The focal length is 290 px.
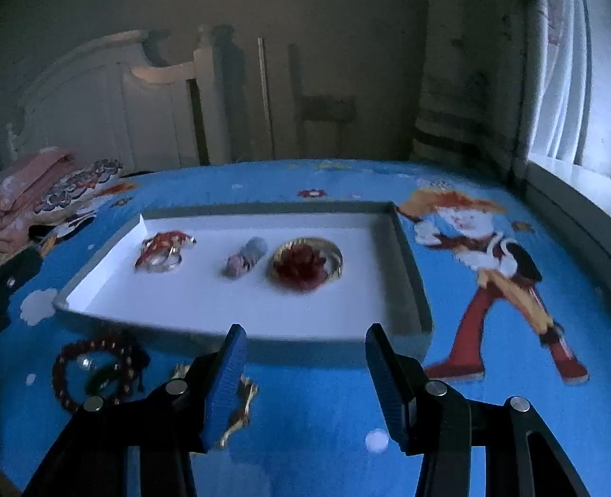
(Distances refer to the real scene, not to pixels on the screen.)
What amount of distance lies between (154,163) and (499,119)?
45.13 inches

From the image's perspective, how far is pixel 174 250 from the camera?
26.7cm

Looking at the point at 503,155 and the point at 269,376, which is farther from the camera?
the point at 503,155

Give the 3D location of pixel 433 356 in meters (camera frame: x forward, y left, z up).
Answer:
(0.169, -0.084, -0.070)

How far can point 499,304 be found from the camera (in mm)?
200

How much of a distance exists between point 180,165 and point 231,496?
1.113 m

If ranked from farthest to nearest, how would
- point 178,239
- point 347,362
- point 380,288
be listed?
point 178,239 > point 380,288 > point 347,362

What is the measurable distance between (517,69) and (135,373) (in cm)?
61.6

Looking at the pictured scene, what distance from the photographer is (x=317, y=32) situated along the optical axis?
0.753 meters

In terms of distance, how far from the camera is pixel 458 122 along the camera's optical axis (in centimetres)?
56.7

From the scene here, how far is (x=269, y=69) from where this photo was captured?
83.6 centimetres

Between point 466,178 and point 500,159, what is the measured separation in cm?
9.8

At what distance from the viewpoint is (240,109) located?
35.94 inches

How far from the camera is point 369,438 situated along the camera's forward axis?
128 millimetres

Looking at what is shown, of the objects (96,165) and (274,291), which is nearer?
(274,291)

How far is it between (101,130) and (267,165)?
97.5 centimetres

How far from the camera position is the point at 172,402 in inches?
2.57

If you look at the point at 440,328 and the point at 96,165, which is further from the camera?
the point at 96,165

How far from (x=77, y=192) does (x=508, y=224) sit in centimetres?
101.7

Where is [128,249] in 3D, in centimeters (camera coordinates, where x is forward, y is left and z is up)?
(29.0, 20.1, 0.1)

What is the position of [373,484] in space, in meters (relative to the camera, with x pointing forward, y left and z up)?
(0.105, -0.034, -0.115)

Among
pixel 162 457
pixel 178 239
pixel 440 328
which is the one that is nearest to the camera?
pixel 162 457

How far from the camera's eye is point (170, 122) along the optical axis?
0.931 metres
